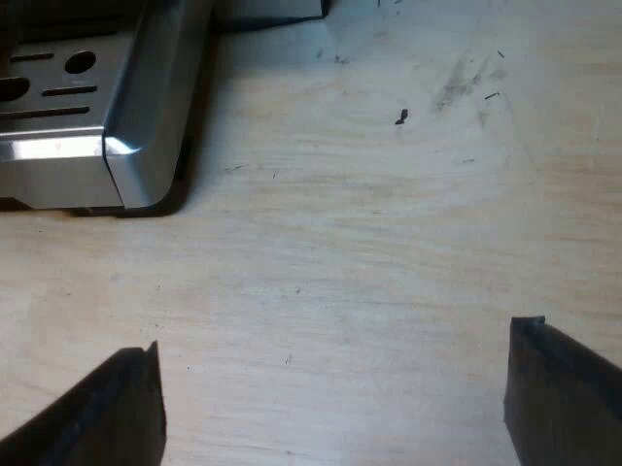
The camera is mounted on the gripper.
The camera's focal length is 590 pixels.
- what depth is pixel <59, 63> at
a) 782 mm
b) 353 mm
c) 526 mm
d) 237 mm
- b
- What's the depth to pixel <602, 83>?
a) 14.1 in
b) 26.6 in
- a
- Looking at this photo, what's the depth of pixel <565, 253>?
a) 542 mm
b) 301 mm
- b
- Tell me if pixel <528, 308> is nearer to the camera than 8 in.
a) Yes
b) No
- b
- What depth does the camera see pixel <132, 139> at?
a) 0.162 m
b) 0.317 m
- b
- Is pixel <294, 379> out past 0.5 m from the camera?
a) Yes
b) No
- b
